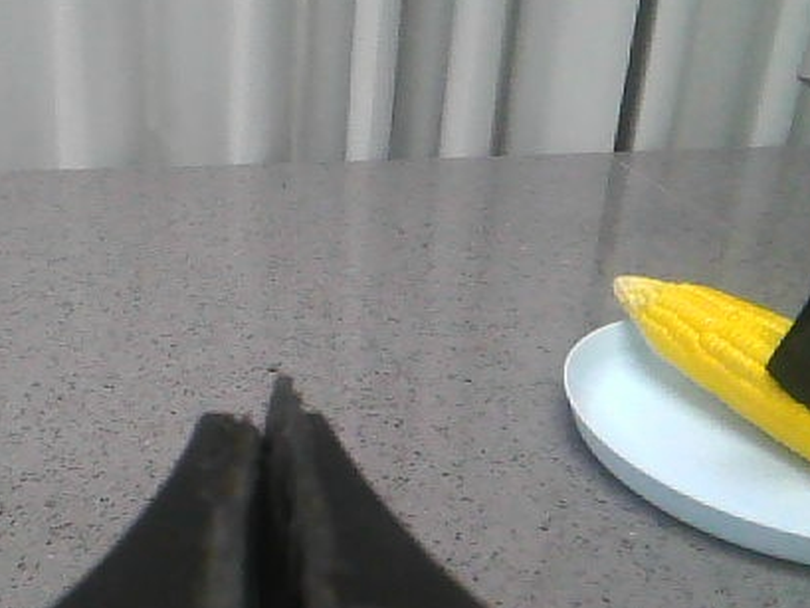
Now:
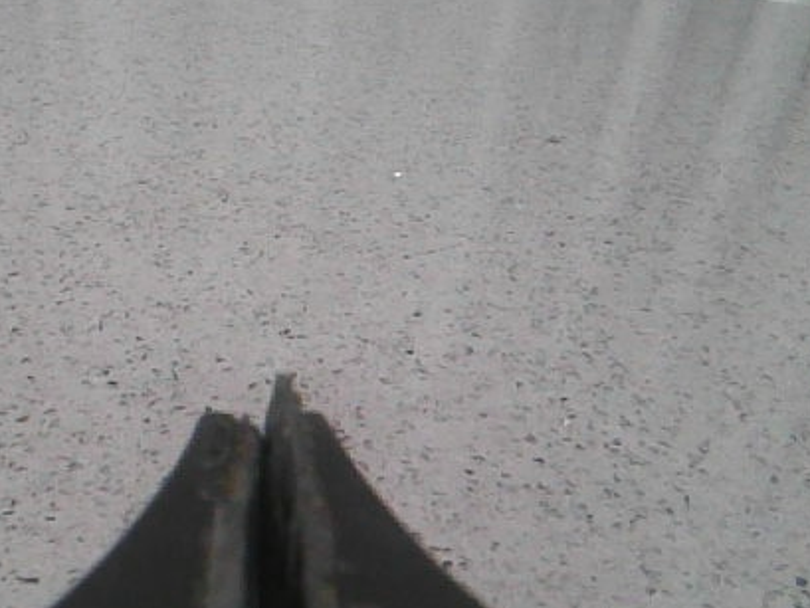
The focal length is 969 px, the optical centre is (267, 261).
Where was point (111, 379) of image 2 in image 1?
out of view
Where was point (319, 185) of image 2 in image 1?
[83, 480]
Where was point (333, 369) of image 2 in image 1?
out of view
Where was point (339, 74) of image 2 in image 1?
[92, 340]
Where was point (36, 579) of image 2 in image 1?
out of view
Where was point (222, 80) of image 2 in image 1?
out of view
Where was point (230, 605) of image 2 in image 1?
on the gripper
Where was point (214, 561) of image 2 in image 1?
on the gripper
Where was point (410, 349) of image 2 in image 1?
out of view
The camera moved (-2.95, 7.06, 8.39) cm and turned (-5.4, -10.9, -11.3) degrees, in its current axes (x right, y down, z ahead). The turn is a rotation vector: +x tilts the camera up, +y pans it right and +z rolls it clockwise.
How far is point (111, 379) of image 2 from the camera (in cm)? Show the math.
In image 1: out of view, so can't triangulate
Estimated depth ≈ 23.1 cm
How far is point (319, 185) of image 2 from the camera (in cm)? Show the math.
In image 1: (83, 480)
Lens distortion: small
Corrected for the turn = (83, 480) rotated by (5.4, 10.9, 11.3) degrees = (241, 362)
Disparity in y = 362 - 185 = 177 px
Pixels from centre = 362 - 261 = 101 px
Depth = (focal length × move down - pixels from centre × move ahead) / disparity = (969 × 7.06 - 101 × 8.39) / 177 = (6841.14 - 847.39) / 177 = 5993.75 / 177 = 33.9 cm
